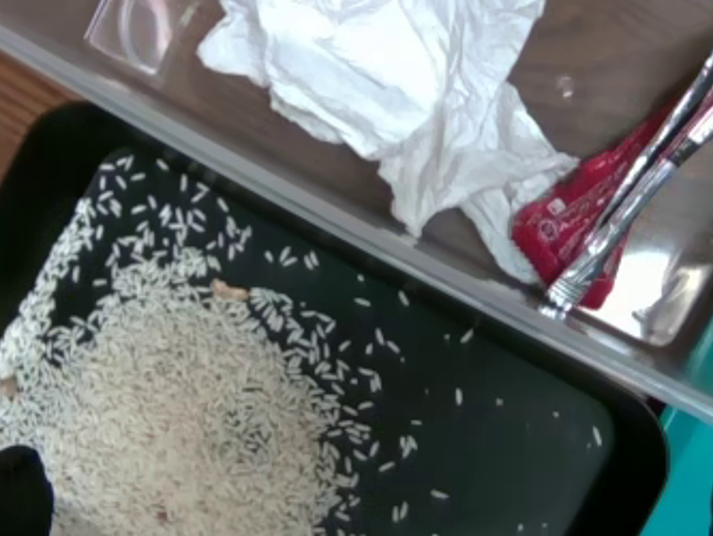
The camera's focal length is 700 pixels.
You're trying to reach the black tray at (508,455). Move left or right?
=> right
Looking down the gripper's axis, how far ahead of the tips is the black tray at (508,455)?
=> ~143 millimetres
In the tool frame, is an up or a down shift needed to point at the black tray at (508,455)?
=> down
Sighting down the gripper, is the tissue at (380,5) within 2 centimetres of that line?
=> no
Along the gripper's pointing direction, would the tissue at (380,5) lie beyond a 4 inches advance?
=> yes
